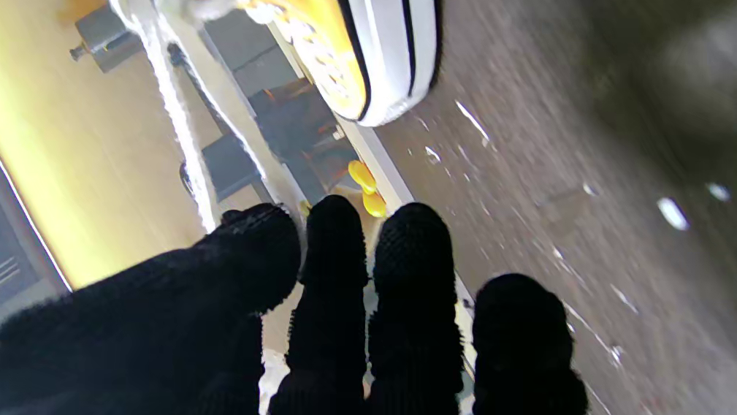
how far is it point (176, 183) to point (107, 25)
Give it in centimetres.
It's about 26.3 centimeters.
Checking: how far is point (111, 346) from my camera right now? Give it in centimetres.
It's about 5.9 centimeters away.
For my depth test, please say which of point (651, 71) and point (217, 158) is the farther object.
Point (217, 158) is more distant.
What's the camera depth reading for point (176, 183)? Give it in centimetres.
That's 56.8 centimeters.
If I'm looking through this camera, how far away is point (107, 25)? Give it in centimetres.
I'd say 56.0 centimeters.
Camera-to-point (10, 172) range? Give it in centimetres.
Somewhere near 54.8 centimeters.
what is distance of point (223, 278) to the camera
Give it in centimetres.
Approximately 7.8 centimeters.
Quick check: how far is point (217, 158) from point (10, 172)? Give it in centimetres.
Looks like 32.9 centimeters.
